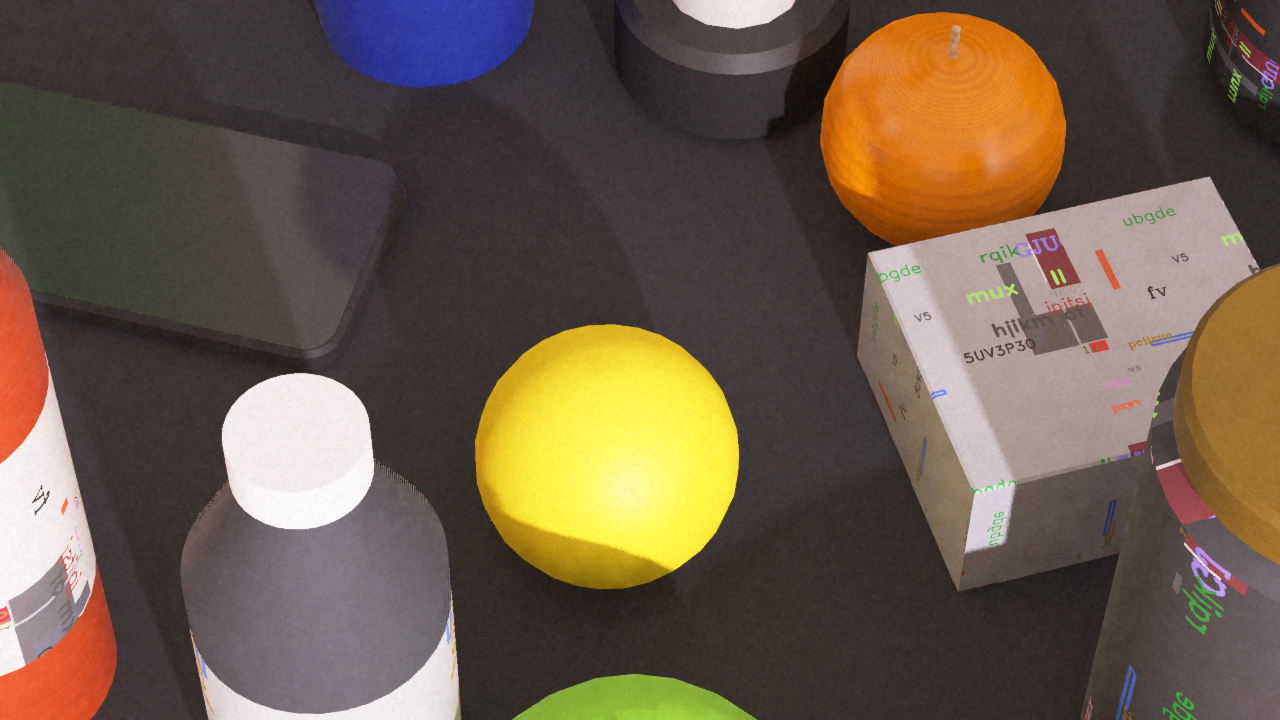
Input: how far away is the ball @ (606,456) from the camera in this shot
Output: around 72 centimeters
Input: how far away is the box @ (1040,367) from the camera in this shot
Output: around 75 centimeters
Input: how far away is point (129,192) from the camera in this shot
Output: around 84 centimeters
Input: how far away is the bottle @ (317,570) from the camera in this shot
Output: around 61 centimeters
Input: how far away is point (115,116) from the camera in this shot
Output: around 85 centimeters
Input: how far away is point (401,207) from the camera in this shot
Output: around 84 centimeters
